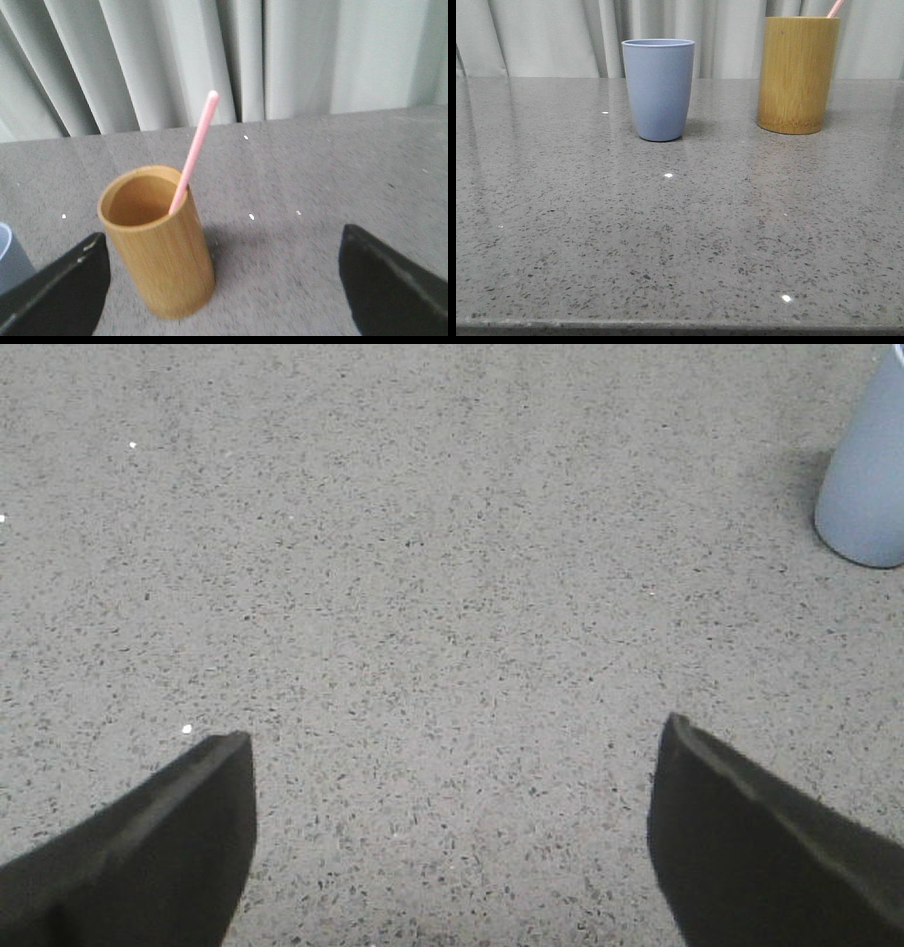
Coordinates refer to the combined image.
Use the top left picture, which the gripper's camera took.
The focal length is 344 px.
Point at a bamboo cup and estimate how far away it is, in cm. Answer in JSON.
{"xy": [158, 241], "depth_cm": 27.4}
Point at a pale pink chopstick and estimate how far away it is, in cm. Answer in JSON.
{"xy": [193, 155], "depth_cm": 27.3}
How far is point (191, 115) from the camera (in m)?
0.651
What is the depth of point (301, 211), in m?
0.429
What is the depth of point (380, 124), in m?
0.550
